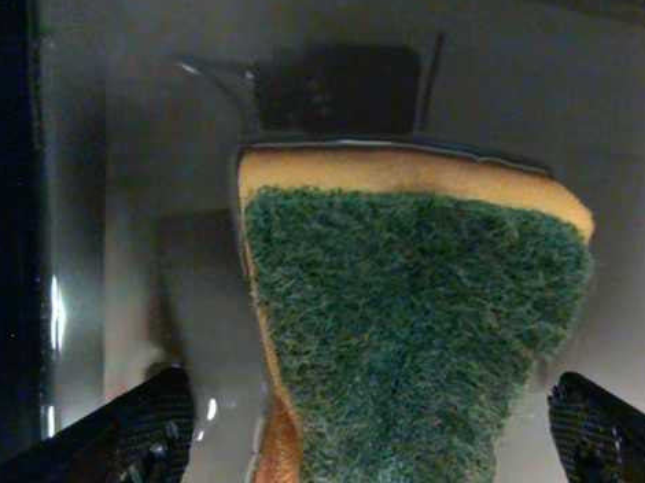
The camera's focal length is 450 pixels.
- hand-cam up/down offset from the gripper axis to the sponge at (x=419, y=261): 35 millimetres up
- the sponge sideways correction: 9 millimetres to the right
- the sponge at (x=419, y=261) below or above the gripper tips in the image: above
